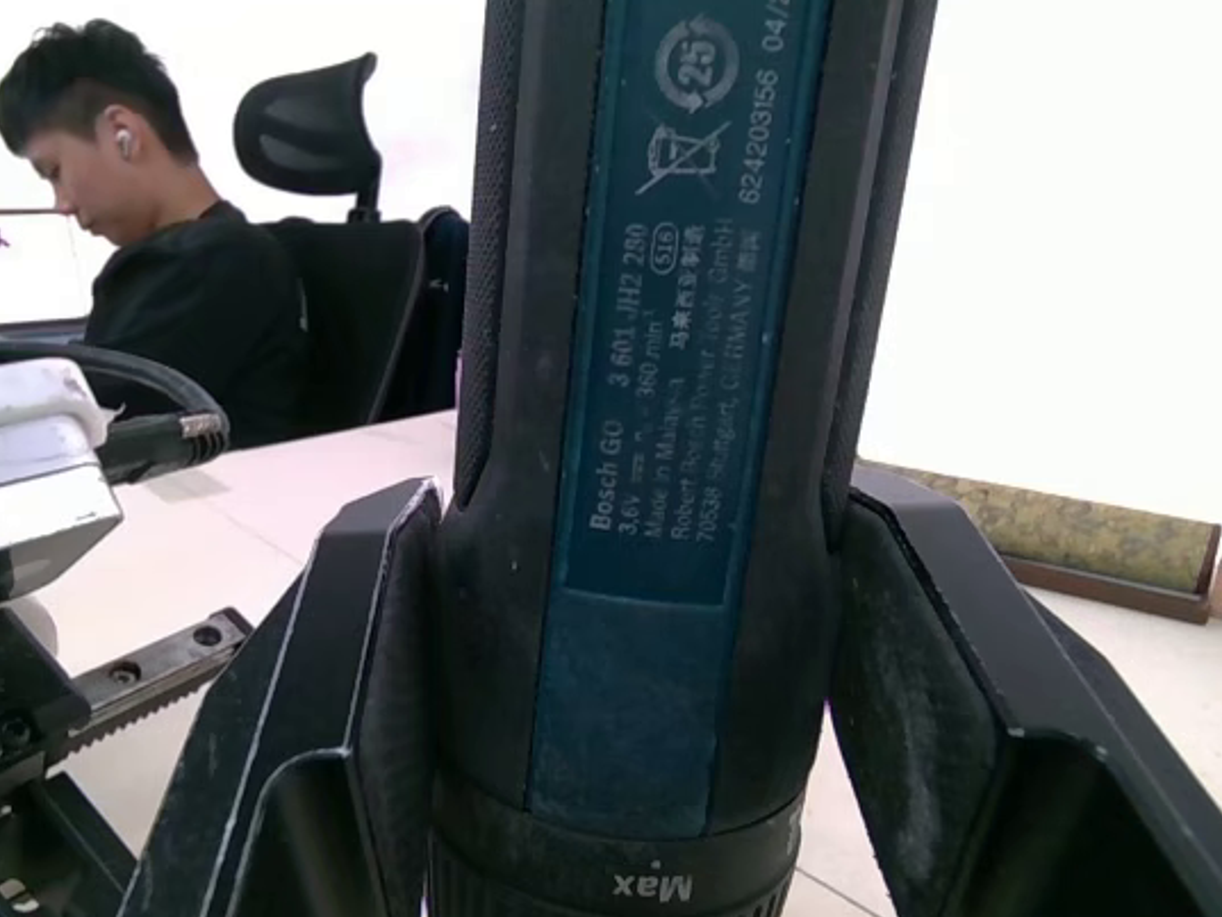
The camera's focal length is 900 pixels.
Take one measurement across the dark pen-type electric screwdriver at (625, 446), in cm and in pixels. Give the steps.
Actual span ≈ 3.2 cm
Edge pixels: (461, 432), (848, 466)
Span in the image = √((848 − 461)² + (466 − 432)²) = 388 px
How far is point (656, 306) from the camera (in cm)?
6.6
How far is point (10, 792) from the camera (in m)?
0.144
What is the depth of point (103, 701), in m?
0.160
